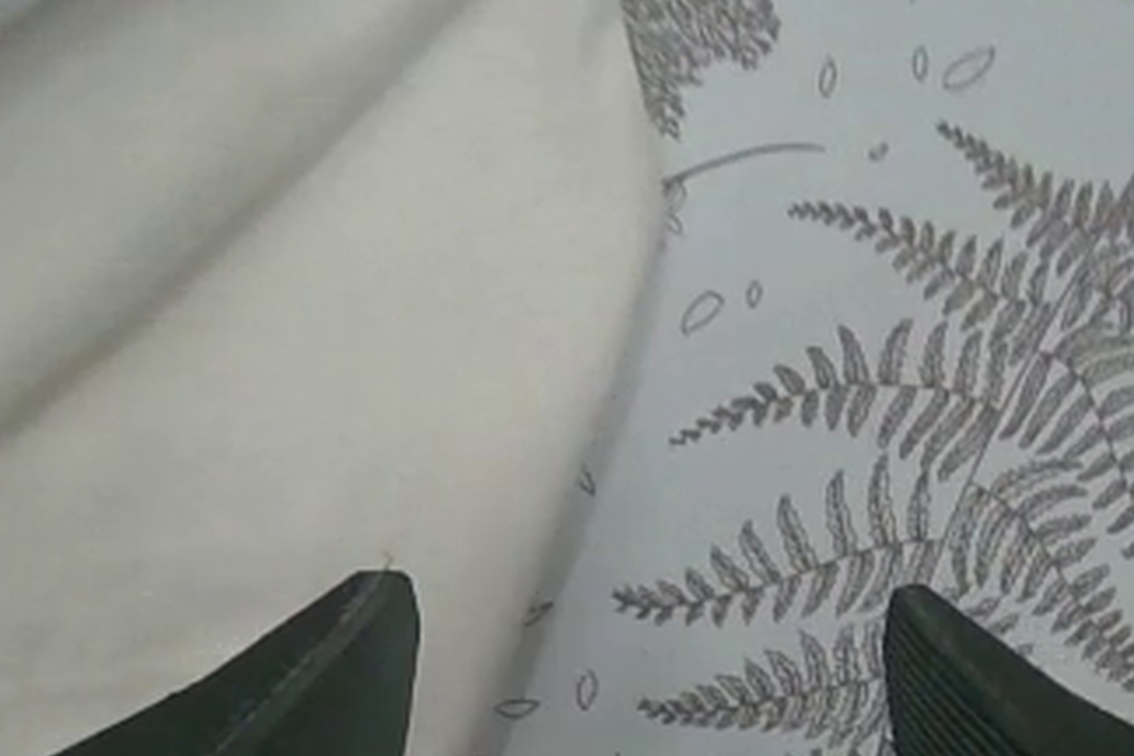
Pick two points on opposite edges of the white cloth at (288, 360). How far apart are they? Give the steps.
True span ≈ 12.9 cm
Endpoints: (36, 14), (502, 653)
Span in pixels = sqrt((502 - 36)^2 + (653 - 14)^2) = 791 px
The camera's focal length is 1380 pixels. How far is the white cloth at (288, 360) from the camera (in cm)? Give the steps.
Depth = focal length * true span / span in pixels = 1380 * 12.9 / 791 = 22.5 cm
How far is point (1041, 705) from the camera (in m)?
0.106
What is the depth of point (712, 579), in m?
0.235
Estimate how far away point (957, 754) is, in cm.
11.4
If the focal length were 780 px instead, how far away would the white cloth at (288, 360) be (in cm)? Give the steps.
Depth = focal length * true span / span in pixels = 780 * 12.9 / 791 = 12.7 cm
